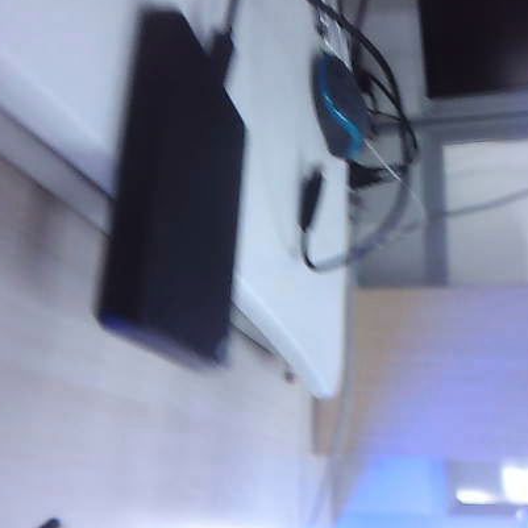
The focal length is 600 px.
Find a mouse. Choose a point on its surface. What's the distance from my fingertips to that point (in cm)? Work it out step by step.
Where the fingertips would meet: at (289, 527), depth ≈ 9.5 cm
Mouse: at (339, 98), depth ≈ 50.3 cm
Ahead = object depth − fingertip depth = 50.3 − 9.5 = 40.8 cm
Right of the fingertips ≈ 0.1 cm
Down from the fingertips ≈ -19.7 cm
Distance = √(ahead² + right² + down²) = √(40.8² + 0.1² + (-19.7)²) = 45.3 cm
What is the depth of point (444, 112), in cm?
90.3
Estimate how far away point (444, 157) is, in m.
0.906
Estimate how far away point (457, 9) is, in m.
0.586
